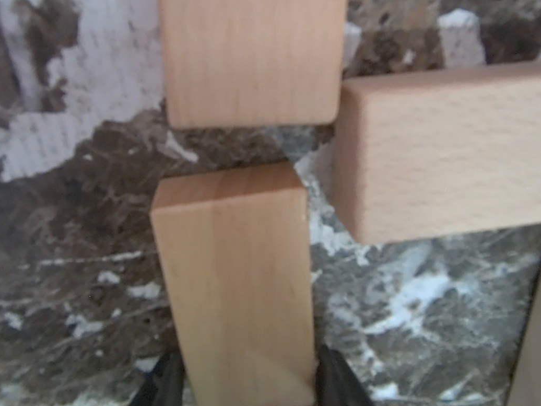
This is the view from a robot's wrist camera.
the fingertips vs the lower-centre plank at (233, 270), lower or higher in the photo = lower
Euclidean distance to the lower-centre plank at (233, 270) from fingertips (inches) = 1.6
